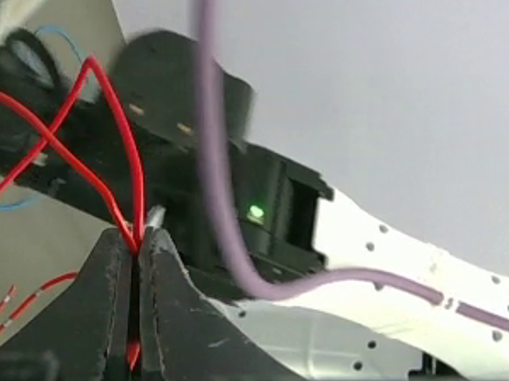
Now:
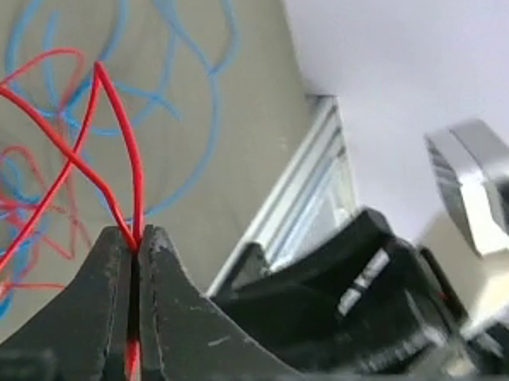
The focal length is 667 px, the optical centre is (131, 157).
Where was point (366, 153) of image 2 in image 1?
hidden
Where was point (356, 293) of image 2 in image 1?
hidden
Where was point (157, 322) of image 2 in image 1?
on the gripper
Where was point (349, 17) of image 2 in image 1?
hidden
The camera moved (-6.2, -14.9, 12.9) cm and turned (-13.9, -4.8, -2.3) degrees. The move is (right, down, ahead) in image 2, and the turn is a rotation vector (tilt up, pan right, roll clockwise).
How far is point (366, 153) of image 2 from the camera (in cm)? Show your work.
Match in image 1: hidden, so can't triangulate
Estimated depth ≈ 76.6 cm
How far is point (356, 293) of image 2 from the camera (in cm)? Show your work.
Match in image 1: hidden, so can't triangulate
Estimated depth ≈ 30.1 cm
